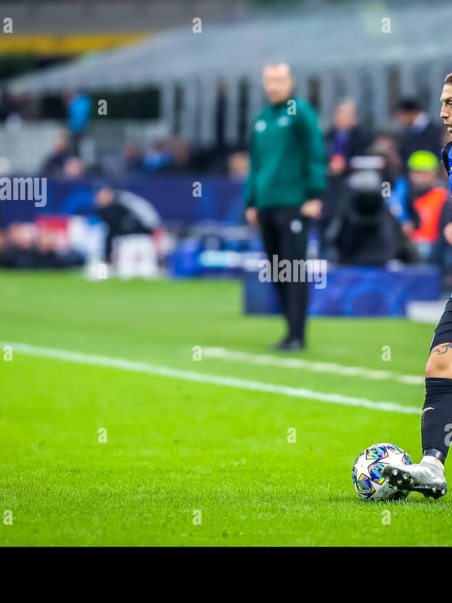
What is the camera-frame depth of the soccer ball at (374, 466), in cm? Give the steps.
Opposite edges: (353, 462), (412, 462)
Actual size parallel to the image plane ≈ 25.5 cm
Size in the image = 412 - 353 = 59 px
Focal length ≈ 1280 px
Depth = focal length × actual size / size in the image = 1280 × 25.5 / 59 = 553.2 cm
